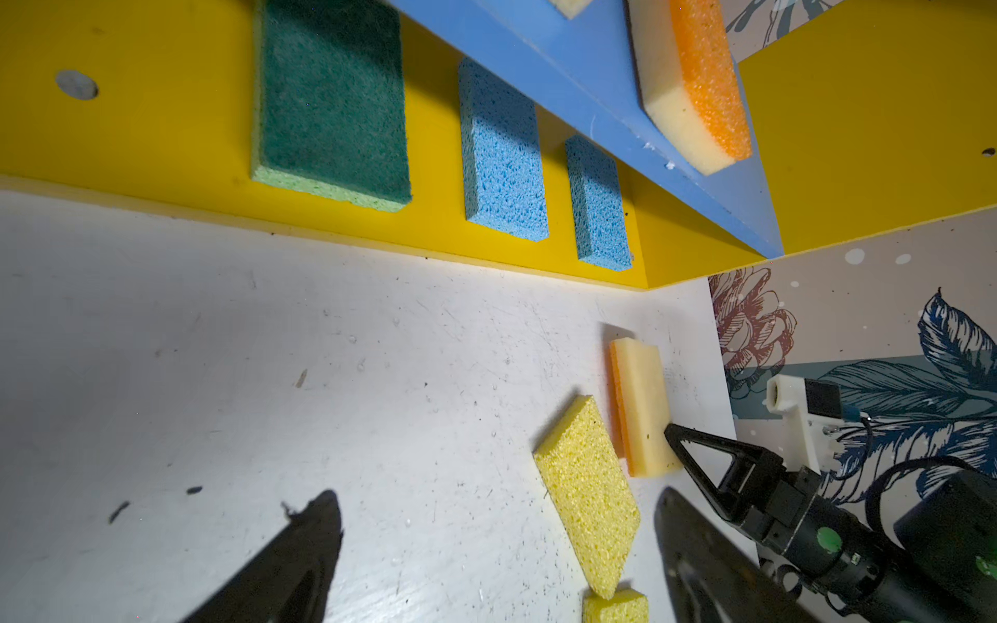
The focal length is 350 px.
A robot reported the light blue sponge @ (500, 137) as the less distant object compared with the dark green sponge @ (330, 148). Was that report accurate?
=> no
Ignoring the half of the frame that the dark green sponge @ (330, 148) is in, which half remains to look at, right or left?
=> right
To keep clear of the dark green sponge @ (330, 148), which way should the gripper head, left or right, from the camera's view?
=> right
